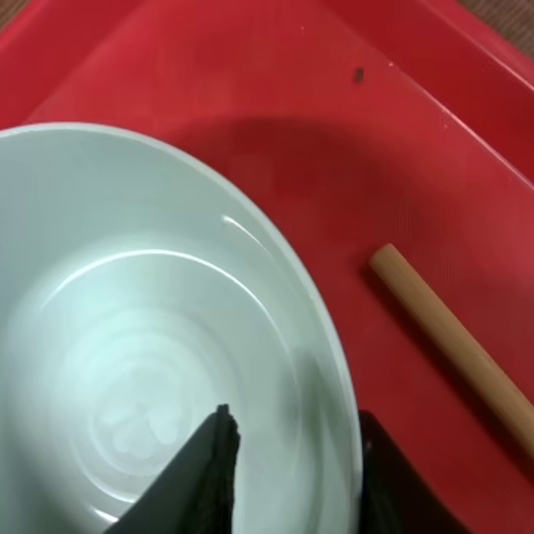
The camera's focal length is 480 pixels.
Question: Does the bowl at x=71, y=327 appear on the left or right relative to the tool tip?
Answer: left

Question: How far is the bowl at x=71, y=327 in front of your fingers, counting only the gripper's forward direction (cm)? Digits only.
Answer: 4.0

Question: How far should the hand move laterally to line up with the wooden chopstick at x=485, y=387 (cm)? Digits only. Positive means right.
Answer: +4.5

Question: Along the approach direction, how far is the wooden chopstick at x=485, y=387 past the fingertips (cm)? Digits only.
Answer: 1.6

